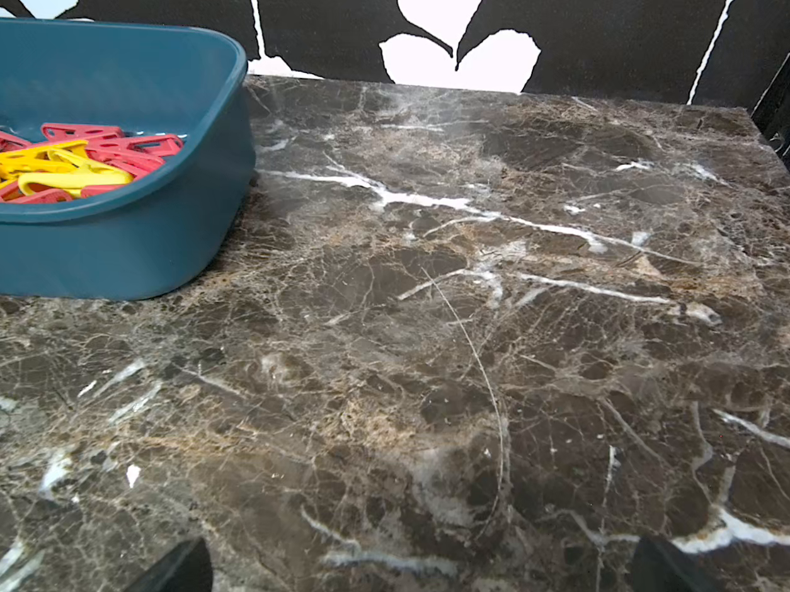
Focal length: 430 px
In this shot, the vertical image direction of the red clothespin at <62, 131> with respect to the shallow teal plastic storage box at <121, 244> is up.
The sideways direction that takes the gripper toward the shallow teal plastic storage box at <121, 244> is left.
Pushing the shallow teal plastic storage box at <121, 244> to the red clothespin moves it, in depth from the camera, farther
